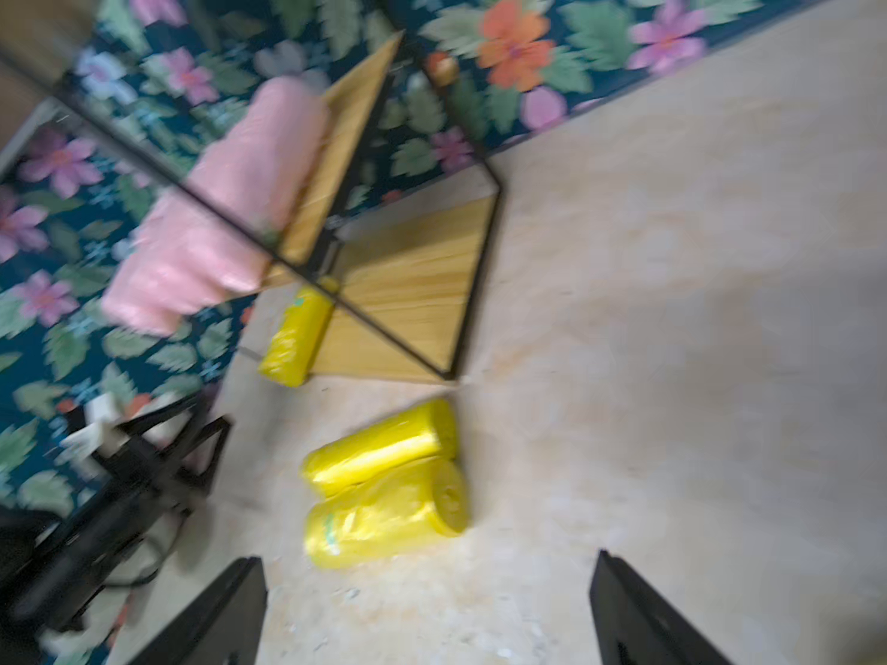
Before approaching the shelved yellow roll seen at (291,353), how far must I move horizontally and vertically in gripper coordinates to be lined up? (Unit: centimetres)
left: 15.4 centimetres, down: 13.1 centimetres
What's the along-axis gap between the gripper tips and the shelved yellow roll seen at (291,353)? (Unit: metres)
roughly 0.369 metres
